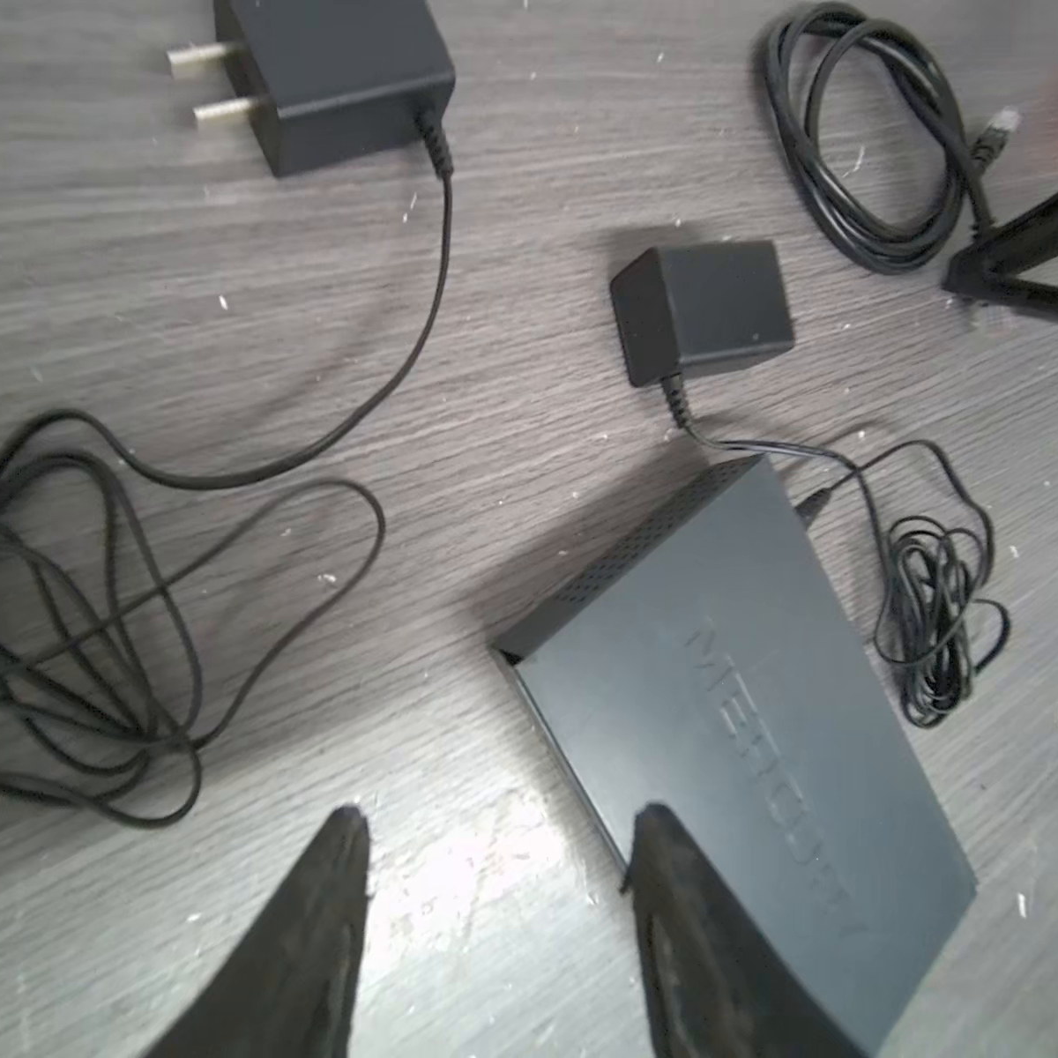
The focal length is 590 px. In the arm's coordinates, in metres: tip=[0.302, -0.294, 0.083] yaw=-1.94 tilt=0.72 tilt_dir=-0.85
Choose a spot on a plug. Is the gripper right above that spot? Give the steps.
Plug: at (342, 75)
Spot straight below the gripper: (391, 753)
Gap right in the image: about -0.023 m
Gap up in the image: about 0.152 m
Image right, in the arm's axes = (cos(yaw), sin(yaw)) = (cos(-1.94), sin(-1.94)) = (-0.361, -0.933)
Image up, in the arm's axes = (-sin(yaw), cos(yaw)) = (0.933, -0.361)
Move = gap right * image right + gap up * image up = -0.023 * (-0.361, -0.933) + 0.152 * (0.933, -0.361) = (0.150, -0.033) m
Goal = tip + move = (0.302, -0.294) + (0.150, -0.033) = (0.452, -0.327) m
Length of the move = sqrt(0.150^2 + (-0.033)^2) = 0.154 m
Lined up (within 0.02 m)? 0.154 >= 0.02, so no
